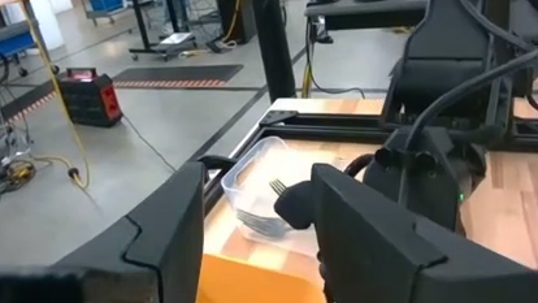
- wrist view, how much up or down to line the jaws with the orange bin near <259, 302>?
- 25.7 cm down.
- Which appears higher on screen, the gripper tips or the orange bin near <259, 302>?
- The gripper tips.
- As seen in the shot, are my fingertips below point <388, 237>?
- No.
